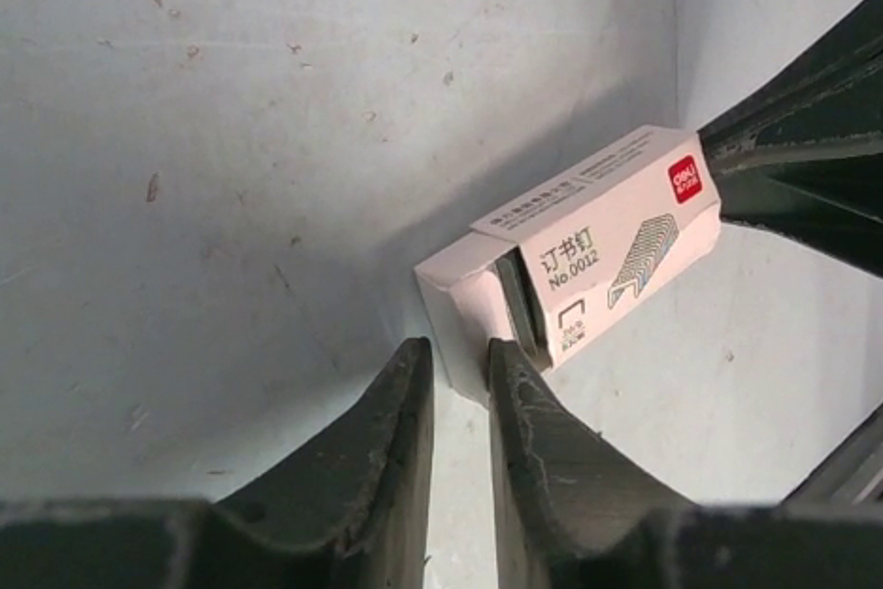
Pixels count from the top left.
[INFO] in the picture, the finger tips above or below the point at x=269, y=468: above
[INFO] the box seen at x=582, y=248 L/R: right
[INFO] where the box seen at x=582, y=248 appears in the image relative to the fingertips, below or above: above
